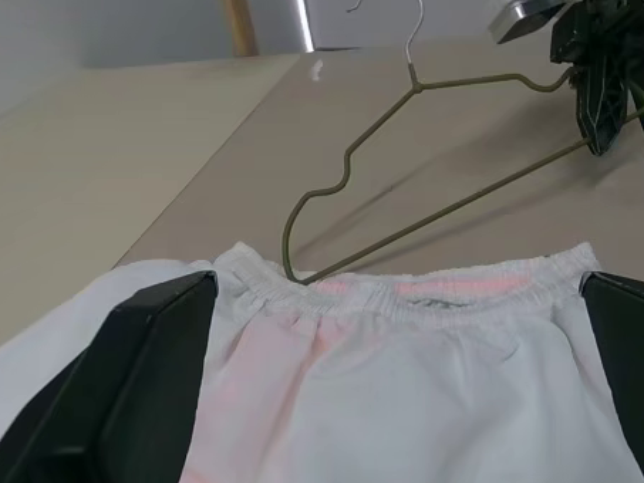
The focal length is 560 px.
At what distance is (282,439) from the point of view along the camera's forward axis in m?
0.276

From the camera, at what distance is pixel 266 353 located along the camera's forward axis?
33.0cm

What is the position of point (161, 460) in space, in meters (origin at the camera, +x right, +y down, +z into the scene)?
(-0.021, 0.029, 0.075)

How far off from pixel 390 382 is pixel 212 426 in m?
0.095

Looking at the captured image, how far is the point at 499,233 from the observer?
394 millimetres

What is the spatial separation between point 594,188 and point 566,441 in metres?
0.232

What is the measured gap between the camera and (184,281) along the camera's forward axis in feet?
0.319

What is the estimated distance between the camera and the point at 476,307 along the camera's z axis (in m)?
0.326

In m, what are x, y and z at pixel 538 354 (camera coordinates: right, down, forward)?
(0.113, 0.059, 0.289)

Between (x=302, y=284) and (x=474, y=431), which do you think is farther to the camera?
(x=302, y=284)

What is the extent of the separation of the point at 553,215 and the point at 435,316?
0.137 m

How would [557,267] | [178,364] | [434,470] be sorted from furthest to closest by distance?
[557,267]
[434,470]
[178,364]

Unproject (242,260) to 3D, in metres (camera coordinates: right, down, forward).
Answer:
(-0.056, 0.014, 0.407)

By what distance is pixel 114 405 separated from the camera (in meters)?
0.063

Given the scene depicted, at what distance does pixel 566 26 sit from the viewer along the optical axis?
39.5cm

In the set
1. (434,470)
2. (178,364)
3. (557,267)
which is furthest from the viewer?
(557,267)

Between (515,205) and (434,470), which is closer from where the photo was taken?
(434,470)

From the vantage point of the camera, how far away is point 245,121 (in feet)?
2.195

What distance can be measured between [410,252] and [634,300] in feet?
1.013

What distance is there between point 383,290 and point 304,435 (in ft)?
0.368

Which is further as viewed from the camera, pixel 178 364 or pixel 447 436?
pixel 447 436

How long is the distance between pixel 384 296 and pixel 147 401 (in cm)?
28.7

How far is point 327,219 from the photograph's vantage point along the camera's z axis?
0.448 m
